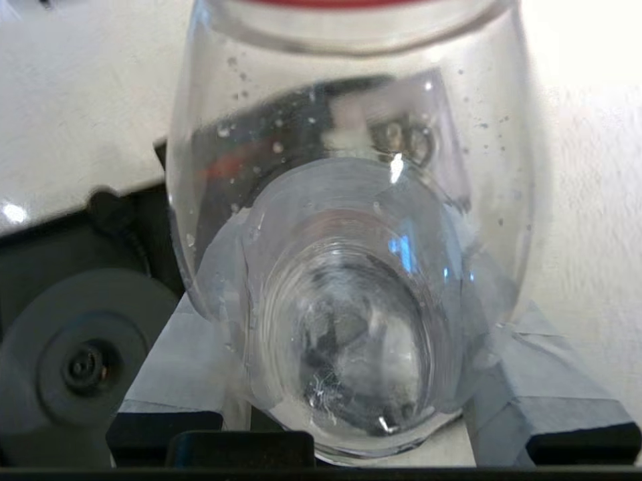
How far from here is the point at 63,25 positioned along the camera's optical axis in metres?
0.447

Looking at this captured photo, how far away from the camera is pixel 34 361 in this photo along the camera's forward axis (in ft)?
0.930

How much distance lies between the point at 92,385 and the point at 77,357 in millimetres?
23

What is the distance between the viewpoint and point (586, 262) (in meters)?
0.347

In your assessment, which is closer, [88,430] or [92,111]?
[88,430]

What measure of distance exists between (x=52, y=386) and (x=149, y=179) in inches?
7.27

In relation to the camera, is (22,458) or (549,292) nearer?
(22,458)

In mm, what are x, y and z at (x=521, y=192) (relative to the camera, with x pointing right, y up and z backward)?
(167, 41, -370)

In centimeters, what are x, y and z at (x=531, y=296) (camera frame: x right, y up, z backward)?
(16.0, -4.3, -33.7)

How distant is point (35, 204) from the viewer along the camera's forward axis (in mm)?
365

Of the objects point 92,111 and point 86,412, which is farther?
point 92,111

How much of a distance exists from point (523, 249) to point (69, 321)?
34.7 centimetres

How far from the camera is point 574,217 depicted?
0.361m

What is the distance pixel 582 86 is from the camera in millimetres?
413

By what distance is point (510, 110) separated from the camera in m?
0.402

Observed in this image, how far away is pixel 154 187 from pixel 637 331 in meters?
0.400

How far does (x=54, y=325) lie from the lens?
0.958 feet

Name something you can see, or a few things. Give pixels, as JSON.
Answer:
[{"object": "water bottle", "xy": [352, 221]}]
